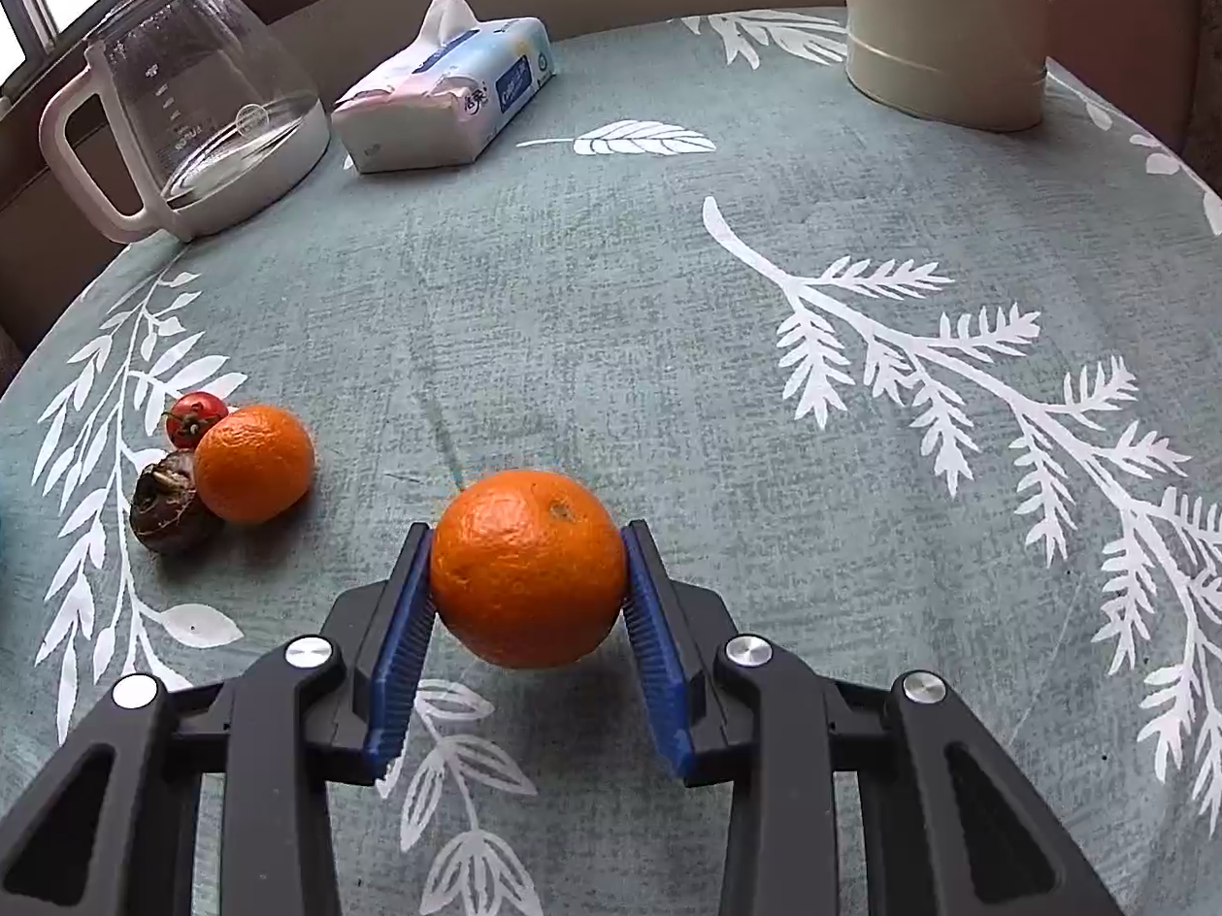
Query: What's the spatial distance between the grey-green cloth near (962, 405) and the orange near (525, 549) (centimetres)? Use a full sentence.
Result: The distance from the grey-green cloth near (962, 405) to the orange near (525, 549) is 12.5 cm.
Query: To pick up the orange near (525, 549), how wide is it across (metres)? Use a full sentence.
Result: To grasp the orange near (525, 549), the gripper must open about 0.035 m.
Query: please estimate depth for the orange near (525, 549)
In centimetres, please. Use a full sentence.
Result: Seen from the camera, the orange near (525, 549) lies at a depth of 9.8 cm.
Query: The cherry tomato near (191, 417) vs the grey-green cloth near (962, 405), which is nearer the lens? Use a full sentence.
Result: Checking the cherry tomato near (191, 417) against the grey-green cloth near (962, 405), the one with less depth is the grey-green cloth.
